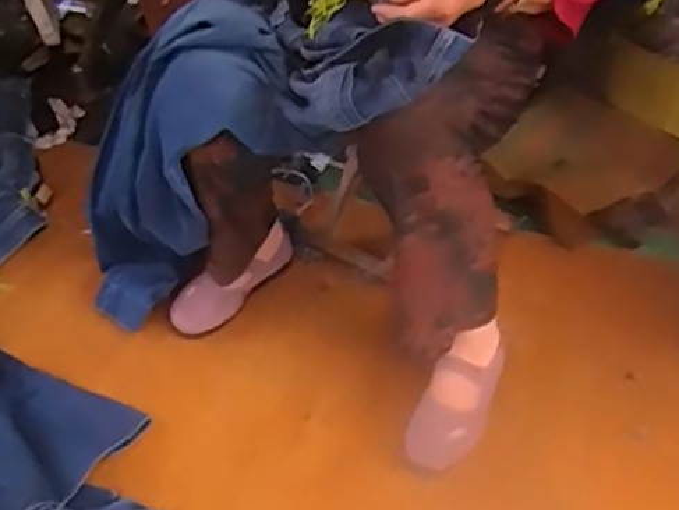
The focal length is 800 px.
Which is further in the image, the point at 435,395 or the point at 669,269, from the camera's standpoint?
the point at 669,269

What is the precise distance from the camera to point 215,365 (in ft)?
3.67

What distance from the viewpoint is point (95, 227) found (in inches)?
46.74

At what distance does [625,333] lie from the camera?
1155mm

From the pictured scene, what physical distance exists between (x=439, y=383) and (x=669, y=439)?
0.29 meters

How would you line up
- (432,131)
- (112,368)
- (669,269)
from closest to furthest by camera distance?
(432,131) → (112,368) → (669,269)

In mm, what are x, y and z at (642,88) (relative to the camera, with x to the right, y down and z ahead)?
(508, -280, 1354)

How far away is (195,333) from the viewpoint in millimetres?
1163

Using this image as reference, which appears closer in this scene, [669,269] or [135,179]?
[135,179]

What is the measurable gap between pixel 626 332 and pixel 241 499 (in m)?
0.59

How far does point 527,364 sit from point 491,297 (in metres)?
0.18

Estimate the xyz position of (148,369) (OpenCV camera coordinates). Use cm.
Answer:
(-26.7, 16.1, 111.9)

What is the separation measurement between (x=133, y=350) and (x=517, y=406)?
0.54 m

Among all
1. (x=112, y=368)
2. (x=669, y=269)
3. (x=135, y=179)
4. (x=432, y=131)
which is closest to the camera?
(x=432, y=131)

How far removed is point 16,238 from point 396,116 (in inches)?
29.37

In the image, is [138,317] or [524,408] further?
[138,317]

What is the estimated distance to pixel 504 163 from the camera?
1365 millimetres

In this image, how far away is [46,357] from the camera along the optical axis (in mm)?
1141

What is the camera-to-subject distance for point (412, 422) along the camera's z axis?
1.02 m

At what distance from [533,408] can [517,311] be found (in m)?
0.18

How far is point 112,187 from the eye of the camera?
109.0 cm

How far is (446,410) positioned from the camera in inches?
39.91

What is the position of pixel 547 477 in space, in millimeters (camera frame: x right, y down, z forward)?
(252, 270, 982)
